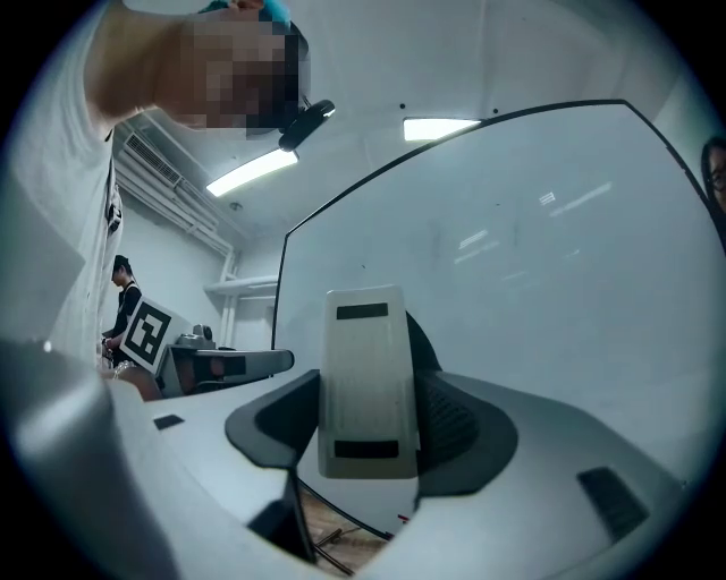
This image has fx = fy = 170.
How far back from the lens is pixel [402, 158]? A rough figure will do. 36 cm.
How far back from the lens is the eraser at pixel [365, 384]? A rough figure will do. 8 cm.
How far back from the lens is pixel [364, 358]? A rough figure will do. 9 cm.
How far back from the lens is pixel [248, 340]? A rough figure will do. 223 cm.
